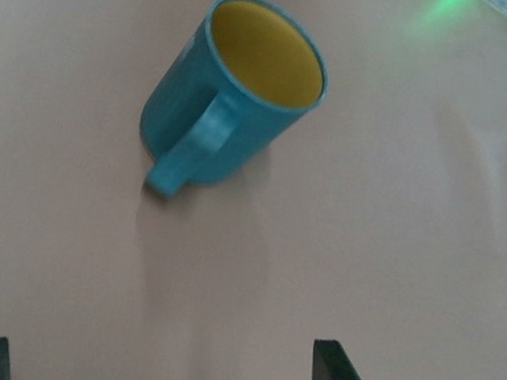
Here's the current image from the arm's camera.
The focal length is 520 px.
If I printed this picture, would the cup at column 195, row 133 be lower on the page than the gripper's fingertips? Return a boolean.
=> false
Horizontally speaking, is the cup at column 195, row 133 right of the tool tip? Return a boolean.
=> true
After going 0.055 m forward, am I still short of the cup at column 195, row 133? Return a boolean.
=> true
